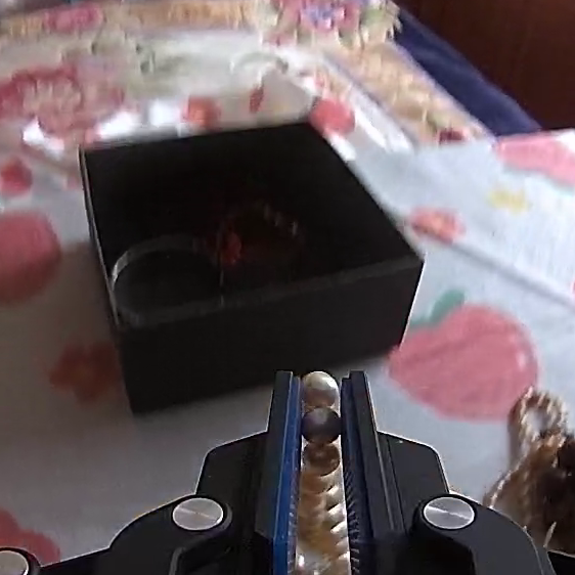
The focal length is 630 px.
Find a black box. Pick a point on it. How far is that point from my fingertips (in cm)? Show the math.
Where the fingertips would meet: pixel (320, 398), depth ≈ 13.1 cm
Black box: pixel (342, 307), depth ≈ 25.2 cm
Ahead = object depth − fingertip depth = 25.2 − 13.1 = 12.1 cm
Right of the fingertips ≈ 0.9 cm
Down from the fingertips ≈ -0.5 cm
Total distance = √(ahead² + right² + down²) = √(12.1² + 0.9² + (-0.5)²) = 12.1 cm
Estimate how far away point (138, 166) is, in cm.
31.0
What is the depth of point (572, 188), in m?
0.43
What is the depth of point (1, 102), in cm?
98.3
